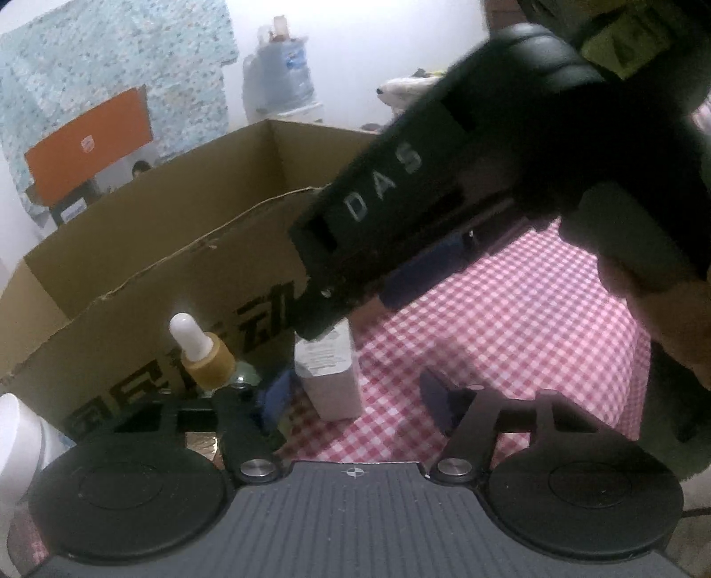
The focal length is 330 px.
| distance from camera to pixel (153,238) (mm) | 282 |
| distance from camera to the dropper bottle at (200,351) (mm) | 110 |
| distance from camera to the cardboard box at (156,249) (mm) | 288 |
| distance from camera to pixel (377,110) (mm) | 1945 |
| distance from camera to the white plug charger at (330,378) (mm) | 138 |
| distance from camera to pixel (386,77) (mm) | 1846 |
